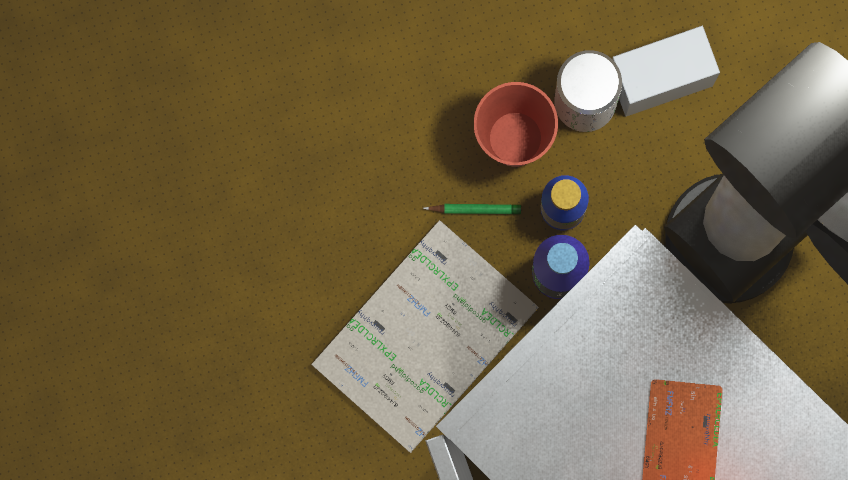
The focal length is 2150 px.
### the depth at the can at pixel [587, 90] (feet)? Digits only.
7.1

### What margin of depth does the cup at pixel [515, 123] have over point [503, 426] (feet)? Digits only.
2.2

### What's the distance from my viewpoint to point [622, 187] (feet)? Digits only.
7.5

### depth of the bottle at pixel [559, 265]
Answer in feet. Digits only.
7.0

